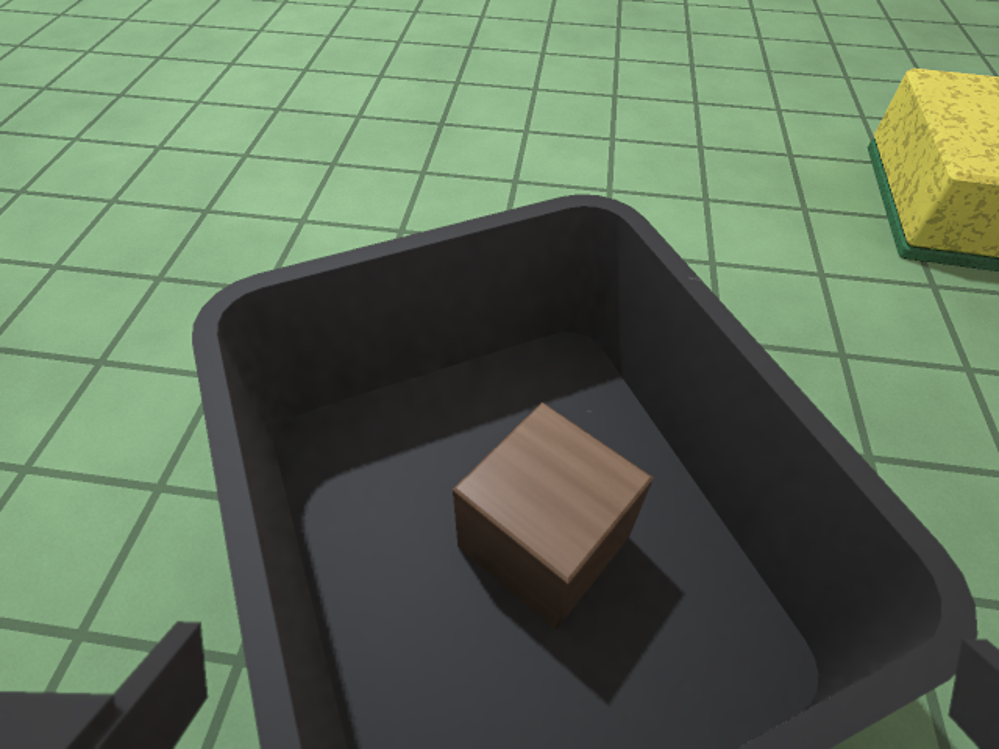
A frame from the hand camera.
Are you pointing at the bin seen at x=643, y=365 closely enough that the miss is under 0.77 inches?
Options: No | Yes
No

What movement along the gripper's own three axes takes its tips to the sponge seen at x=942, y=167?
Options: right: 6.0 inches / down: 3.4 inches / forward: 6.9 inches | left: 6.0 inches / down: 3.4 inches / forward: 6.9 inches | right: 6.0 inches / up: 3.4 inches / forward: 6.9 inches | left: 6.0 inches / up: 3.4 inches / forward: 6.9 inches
right: 6.0 inches / up: 3.4 inches / forward: 6.9 inches

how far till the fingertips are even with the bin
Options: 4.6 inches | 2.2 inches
4.6 inches

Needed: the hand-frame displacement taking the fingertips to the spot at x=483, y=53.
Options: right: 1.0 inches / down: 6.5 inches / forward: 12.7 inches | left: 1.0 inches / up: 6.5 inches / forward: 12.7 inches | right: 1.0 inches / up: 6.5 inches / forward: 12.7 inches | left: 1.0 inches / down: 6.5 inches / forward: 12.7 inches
left: 1.0 inches / up: 6.5 inches / forward: 12.7 inches

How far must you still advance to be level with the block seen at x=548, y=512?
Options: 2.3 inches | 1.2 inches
2.3 inches

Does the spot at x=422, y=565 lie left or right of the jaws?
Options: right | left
left

